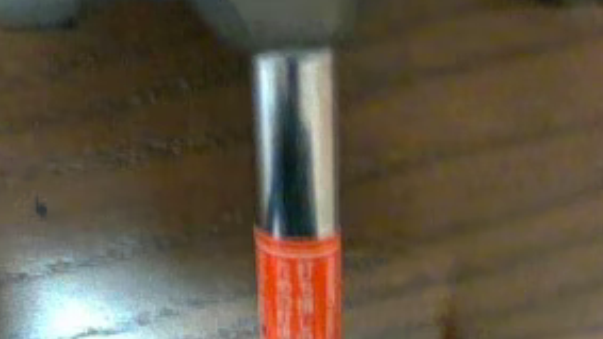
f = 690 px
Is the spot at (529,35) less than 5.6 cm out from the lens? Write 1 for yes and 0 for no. 0
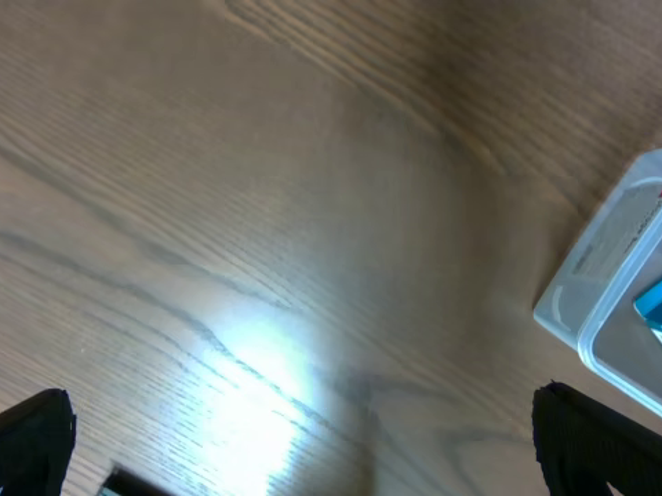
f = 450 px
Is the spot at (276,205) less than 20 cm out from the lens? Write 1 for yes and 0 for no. 0
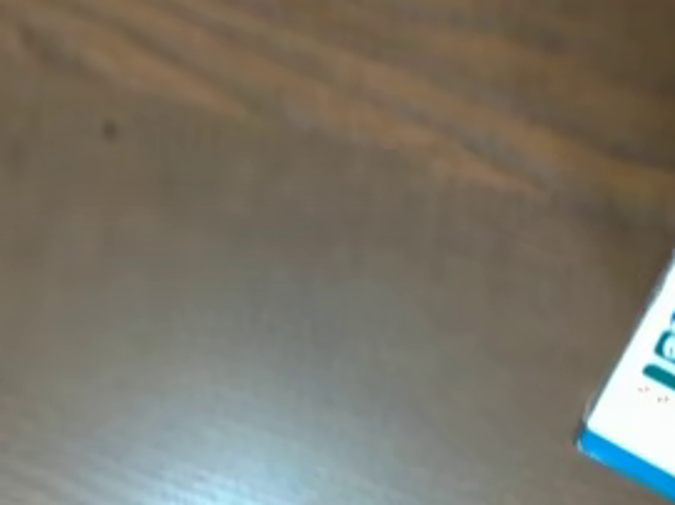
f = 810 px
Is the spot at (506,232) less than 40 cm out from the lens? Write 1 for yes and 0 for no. 1
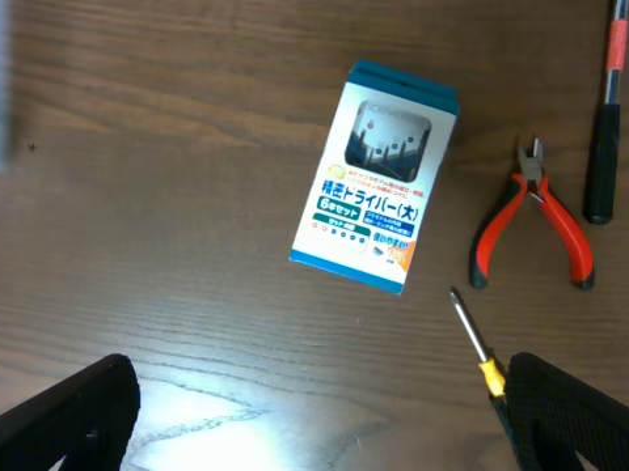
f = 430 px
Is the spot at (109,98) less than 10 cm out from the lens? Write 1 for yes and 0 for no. 0
